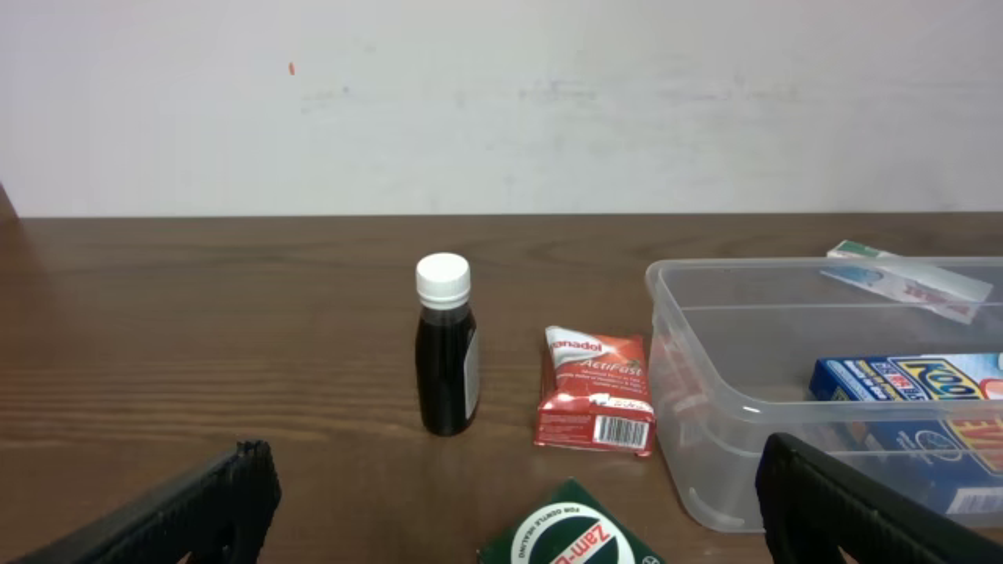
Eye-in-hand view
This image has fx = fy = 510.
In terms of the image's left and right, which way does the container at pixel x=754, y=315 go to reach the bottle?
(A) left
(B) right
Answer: A
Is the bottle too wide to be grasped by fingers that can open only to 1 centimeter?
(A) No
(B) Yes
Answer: B
